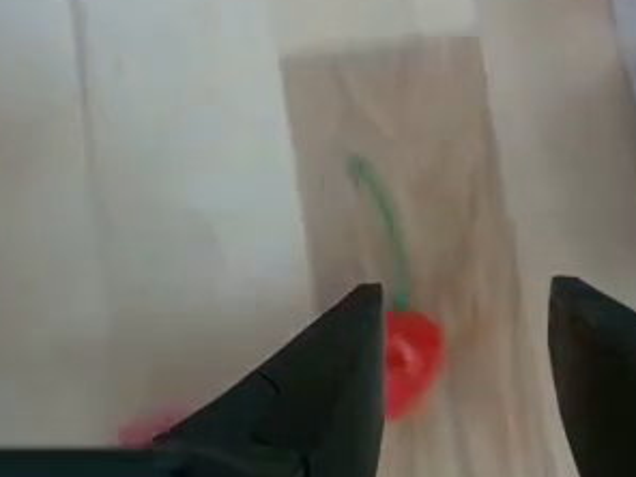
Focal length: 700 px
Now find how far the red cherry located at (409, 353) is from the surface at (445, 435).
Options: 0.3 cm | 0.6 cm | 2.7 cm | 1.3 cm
2.7 cm
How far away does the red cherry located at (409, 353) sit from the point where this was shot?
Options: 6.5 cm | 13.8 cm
13.8 cm
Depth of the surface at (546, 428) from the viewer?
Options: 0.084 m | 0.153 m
0.153 m
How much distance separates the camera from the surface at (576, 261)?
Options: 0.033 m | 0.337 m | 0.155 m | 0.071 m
0.155 m
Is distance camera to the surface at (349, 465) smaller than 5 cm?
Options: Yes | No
No
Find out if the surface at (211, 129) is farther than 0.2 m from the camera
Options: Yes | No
No
